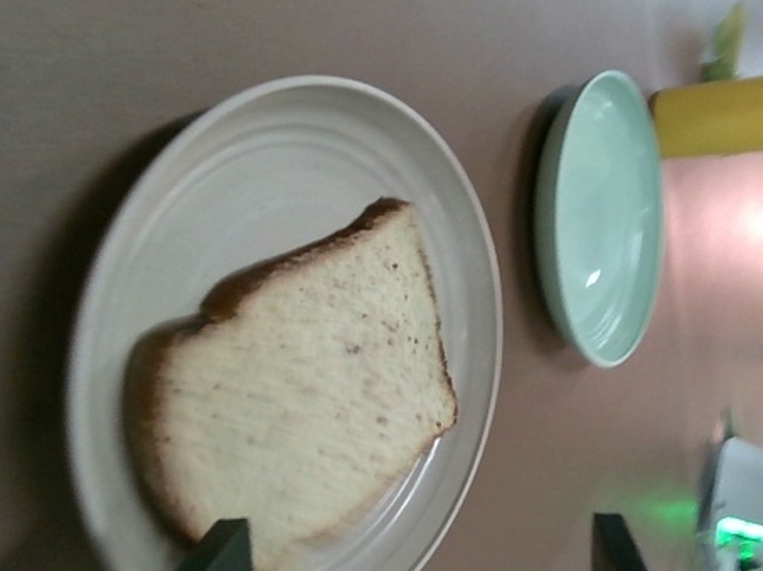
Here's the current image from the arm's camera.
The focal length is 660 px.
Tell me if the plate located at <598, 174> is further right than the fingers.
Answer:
Yes
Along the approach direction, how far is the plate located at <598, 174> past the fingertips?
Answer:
33.4 cm from the fingertips.
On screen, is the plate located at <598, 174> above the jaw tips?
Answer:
Yes.
